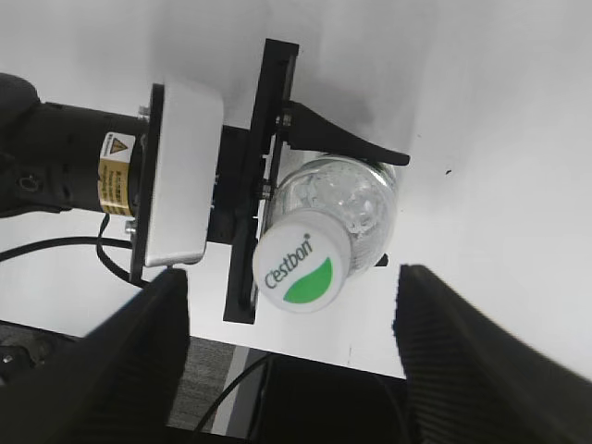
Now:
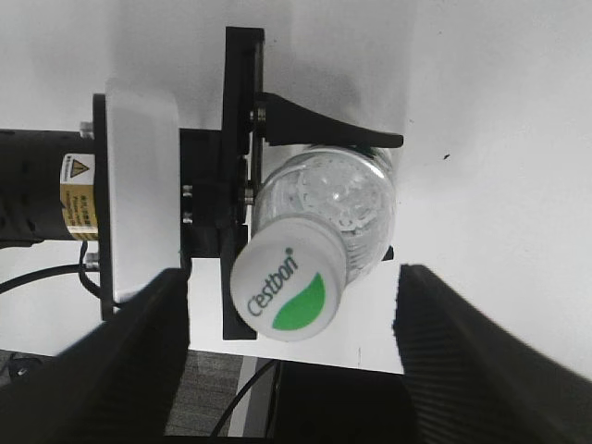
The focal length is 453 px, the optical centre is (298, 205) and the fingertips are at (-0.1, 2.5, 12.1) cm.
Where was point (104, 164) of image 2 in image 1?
[155, 146]
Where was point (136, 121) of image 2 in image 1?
[187, 112]
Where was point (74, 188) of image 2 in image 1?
[112, 163]
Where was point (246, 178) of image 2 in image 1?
[263, 176]
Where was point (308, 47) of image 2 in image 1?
[332, 65]
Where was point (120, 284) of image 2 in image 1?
[153, 250]
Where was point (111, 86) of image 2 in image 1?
[170, 79]
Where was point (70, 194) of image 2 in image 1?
[107, 169]
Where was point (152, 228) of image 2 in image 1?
[187, 207]
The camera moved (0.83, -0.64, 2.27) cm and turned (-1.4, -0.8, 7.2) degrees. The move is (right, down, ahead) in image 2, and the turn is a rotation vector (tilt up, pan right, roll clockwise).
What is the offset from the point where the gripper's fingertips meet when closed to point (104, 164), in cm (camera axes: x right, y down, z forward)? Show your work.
Match in image 1: (155, 146)
Lens distortion: small
With the camera's turn undone = (155, 146) rotated by (1.4, 0.8, -7.2) degrees = (155, 153)
Disparity in x = 155 - 104 = 51 px
Pixels from centre = 155 - 298 = -143 px
Depth = (focal length * move right - pixels from centre * move ahead) / disparity = (453 * 0.83 - (-143) * 2.27) / 51 = (375.99 - (-324.61)) / 51 = 700.6 / 51 = 13.7 cm
Right of the camera = (x - centre x) * depth / focal length = (104 - 298) * 13.7 / 453 = -5.9 cm
Down from the camera = (y - centre y) * depth / focal length = (164 - 205) * 13.7 / 453 = -1.2 cm
Offset = (right, down, depth) - fingertips = (-5.9, -1.2, 13.7) - (-0.1, 2.5, 12.1) = (-5.8, -3.7, 1.6) cm
Between the fingers? no
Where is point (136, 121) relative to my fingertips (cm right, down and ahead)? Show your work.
Match in image 1: (187, 112)
Lens distortion: small
With the camera's turn undone = (187, 112) rotated by (1.4, 0.8, -7.2) degrees = (182, 115)
Disparity in x = 182 - 136 = 46 px
Pixels from centre = 182 - 298 = -116 px
Depth = (focal length * move right - pixels from centre * move ahead) / disparity = (453 * 0.83 - (-116) * 2.27) / 46 = (375.99 - (-263.32)) / 46 = 639.31 / 46 = 13.9 cm
Right of the camera = (x - centre x) * depth / focal length = (136 - 298) * 13.9 / 453 = -5.0 cm
Down from the camera = (y - centre y) * depth / focal length = (121 - 205) * 13.9 / 453 = -2.6 cm
Offset = (right, down, depth) - fingertips = (-5.0, -2.6, 13.9) - (-0.1, 2.5, 12.1) = (-4.9, -5.1, 1.8) cm
Between the fingers? no
